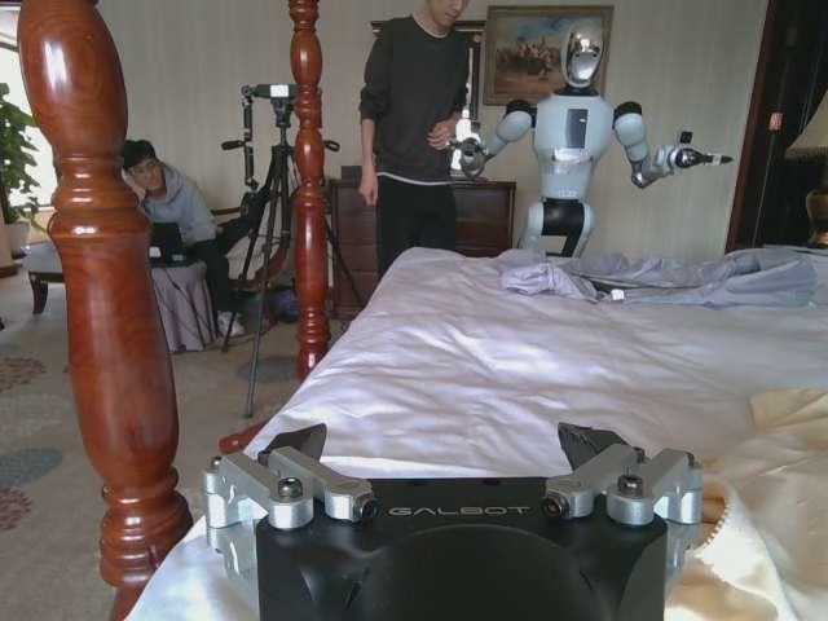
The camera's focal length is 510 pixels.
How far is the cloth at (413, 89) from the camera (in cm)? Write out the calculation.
Actual size ≈ 52.7 cm
Edges: (396, 173), (426, 33)
Size in pixels = √((426 − 396)² + (173 − 33)²) = 143 px
Depth = focal length × actual size ÷ size in pixels = 510 × 52.7 ÷ 143 = 188.0 cm
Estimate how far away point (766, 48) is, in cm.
321.7
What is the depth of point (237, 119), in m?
3.65
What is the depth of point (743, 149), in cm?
343.1
